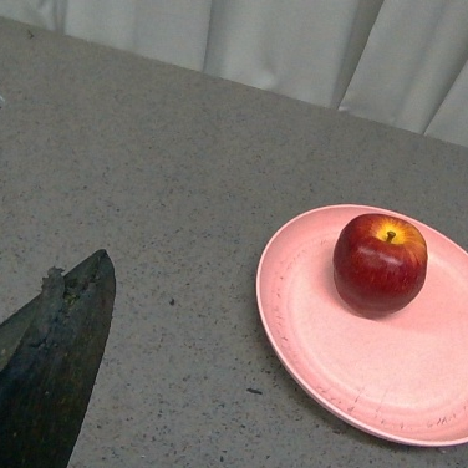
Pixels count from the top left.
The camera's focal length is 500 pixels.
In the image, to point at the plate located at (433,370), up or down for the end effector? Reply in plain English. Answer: Down, in its own frame.
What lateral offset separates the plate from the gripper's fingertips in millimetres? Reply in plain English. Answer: Around 119 millimetres to the right.
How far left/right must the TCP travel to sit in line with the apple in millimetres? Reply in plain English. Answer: Probably 73 millimetres to the right.
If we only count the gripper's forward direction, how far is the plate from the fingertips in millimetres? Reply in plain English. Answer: Approximately 182 millimetres.
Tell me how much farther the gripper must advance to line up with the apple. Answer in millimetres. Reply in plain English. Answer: About 213 millimetres along the axis.
